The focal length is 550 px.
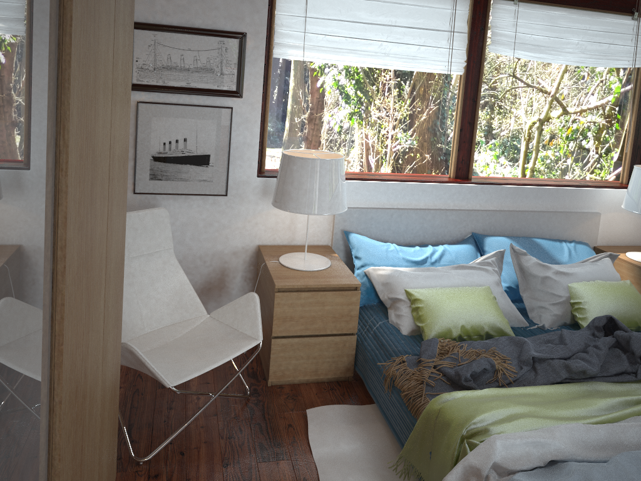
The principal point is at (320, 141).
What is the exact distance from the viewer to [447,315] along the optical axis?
2587 millimetres

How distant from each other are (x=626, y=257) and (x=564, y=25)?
1.55 meters

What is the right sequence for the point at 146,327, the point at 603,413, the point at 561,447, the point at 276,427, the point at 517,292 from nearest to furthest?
the point at 561,447 → the point at 603,413 → the point at 276,427 → the point at 146,327 → the point at 517,292

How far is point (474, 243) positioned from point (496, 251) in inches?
10.3

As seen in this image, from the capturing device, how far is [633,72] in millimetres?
3825

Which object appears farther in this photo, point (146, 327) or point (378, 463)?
point (146, 327)

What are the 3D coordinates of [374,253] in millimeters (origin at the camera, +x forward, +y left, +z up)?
(3059, -303, -627)

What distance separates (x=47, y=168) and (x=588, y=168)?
3869 mm

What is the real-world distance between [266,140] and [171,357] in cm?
135

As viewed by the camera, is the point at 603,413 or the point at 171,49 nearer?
the point at 603,413

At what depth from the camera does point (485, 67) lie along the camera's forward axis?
3543 mm

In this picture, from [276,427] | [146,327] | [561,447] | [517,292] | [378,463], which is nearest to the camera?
[561,447]

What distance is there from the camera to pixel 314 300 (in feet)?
8.62

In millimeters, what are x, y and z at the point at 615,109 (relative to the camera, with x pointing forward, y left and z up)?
(3828, -2064, 220)

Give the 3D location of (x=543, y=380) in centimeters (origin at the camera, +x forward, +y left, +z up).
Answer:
(218, -89, -95)

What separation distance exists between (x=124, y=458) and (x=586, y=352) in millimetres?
1921

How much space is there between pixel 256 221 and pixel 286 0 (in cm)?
129

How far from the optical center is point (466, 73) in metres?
3.51

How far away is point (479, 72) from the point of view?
3.53m

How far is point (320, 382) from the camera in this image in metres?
2.72

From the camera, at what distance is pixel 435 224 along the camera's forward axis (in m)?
3.40

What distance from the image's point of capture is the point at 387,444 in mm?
2263
